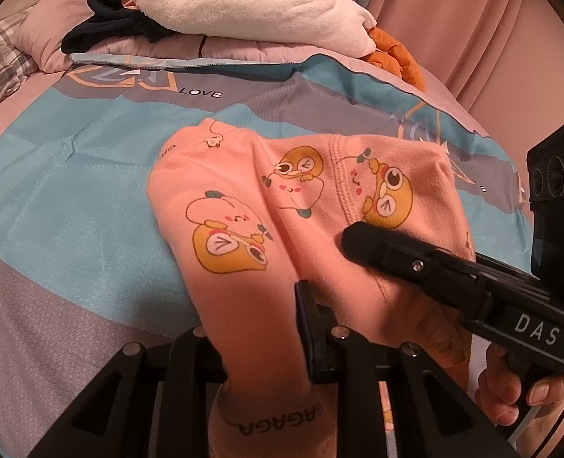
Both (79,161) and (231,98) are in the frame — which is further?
(231,98)

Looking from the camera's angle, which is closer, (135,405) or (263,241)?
(135,405)

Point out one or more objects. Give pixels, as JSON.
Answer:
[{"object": "bed", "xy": [62, 192]}]

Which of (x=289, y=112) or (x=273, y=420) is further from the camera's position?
(x=289, y=112)

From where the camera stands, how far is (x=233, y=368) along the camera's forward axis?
0.228ft

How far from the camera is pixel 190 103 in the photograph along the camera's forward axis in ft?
0.83

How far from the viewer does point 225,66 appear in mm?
315

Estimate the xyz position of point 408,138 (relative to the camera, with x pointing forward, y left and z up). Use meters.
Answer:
(0.377, -0.237, 0.169)

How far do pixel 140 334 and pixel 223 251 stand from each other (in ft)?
0.26

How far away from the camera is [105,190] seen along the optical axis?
15.2cm

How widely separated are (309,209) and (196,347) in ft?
0.29

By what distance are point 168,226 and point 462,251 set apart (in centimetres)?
13.5

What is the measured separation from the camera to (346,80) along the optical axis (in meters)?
0.35

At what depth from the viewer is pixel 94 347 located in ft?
0.30

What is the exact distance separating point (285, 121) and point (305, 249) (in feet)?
0.70

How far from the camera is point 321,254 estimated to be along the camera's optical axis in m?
0.11

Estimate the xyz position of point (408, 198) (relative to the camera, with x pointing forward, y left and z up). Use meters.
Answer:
(0.104, -0.062, 0.015)

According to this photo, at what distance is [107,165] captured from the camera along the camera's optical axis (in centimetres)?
16.6
